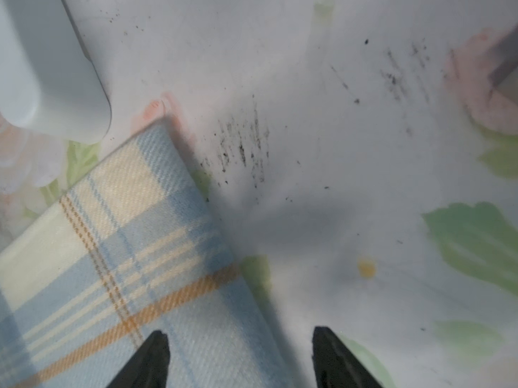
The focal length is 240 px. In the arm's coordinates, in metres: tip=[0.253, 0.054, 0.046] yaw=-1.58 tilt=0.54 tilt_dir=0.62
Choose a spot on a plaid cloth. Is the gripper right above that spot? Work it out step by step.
Plaid cloth: pixel (118, 267)
Spot straight below the gripper: (256, 305)
Error right in the image ≈ -0.078 m
Error up in the image ≈ 0.014 m
Image right, in the arm's axes = (cos(yaw), sin(yaw)) = (cos(-1.58), sin(-1.58)) = (-0.009, -1.000)
Image up, in the arm's axes = (-sin(yaw), cos(yaw)) = (1.000, -0.009)
Move = error right × image right + error up × image up = -0.078 × (-0.009, -1.000) + 0.014 × (1.000, -0.009) = (0.015, 0.078) m
New position = tip + move = (0.253, 0.054) + (0.015, 0.078) = (0.268, 0.132) m
Distance to move = √(0.015² + 0.078²) = 0.079 m
Lined up (within 0.02 m)? 0.079 ≥ 0.02, so no
